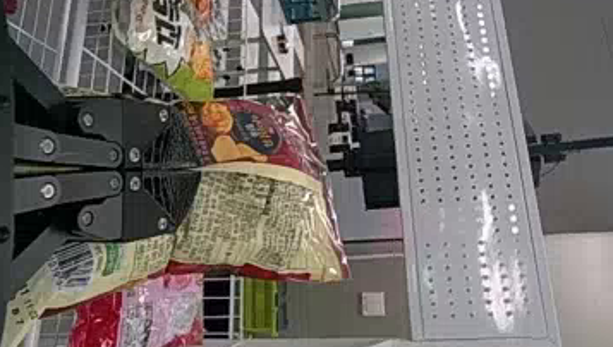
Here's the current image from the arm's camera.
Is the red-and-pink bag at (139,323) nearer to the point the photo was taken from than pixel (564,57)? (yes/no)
yes

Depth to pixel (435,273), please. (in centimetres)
50cm

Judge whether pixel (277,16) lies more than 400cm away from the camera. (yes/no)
no

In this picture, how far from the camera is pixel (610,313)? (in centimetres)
184cm

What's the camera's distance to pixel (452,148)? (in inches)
22in

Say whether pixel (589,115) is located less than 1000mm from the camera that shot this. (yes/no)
no

